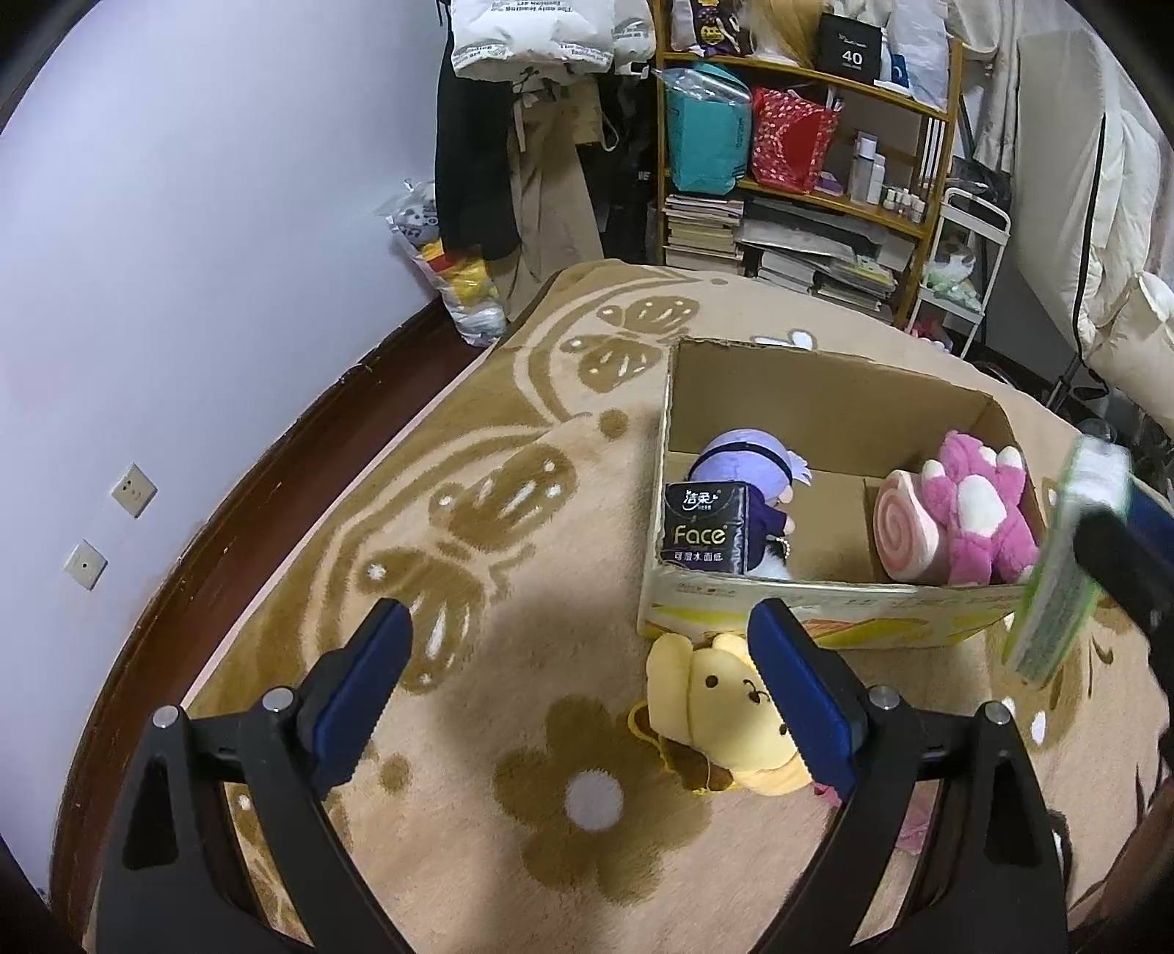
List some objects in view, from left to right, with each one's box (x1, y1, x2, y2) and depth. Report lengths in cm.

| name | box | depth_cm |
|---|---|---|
| cardboard box | [638, 338, 1025, 649] | 26.5 |
| yellow plush toy | [646, 633, 812, 795] | 19.2 |
| black tissue pack | [661, 482, 749, 575] | 21.9 |
| teal bag | [666, 64, 751, 195] | 76.3 |
| purple plush doll | [688, 429, 812, 578] | 25.4 |
| red plastic bag | [751, 87, 840, 193] | 70.8 |
| pink cloth | [874, 470, 949, 585] | 22.6 |

